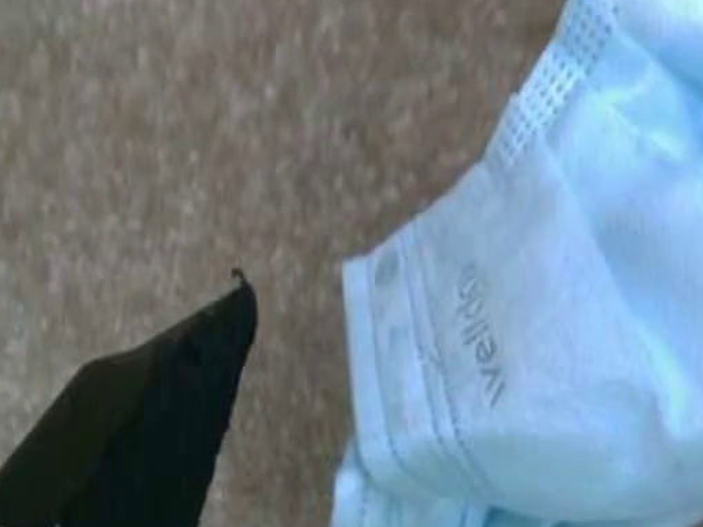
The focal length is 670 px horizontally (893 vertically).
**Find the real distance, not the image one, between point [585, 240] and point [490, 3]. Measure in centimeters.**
5.1

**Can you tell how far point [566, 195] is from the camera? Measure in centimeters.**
11.0

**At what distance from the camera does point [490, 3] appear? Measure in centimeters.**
13.8

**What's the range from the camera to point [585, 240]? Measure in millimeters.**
106

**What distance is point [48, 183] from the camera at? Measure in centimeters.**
18.6

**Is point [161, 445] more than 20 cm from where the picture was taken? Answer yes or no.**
No

